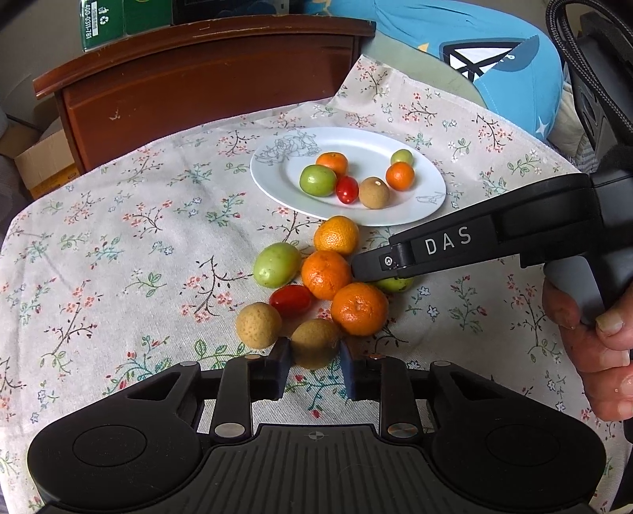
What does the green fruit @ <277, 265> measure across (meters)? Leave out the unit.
0.035

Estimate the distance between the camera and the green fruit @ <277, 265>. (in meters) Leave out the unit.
0.187

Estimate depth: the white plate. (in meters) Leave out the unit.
0.292

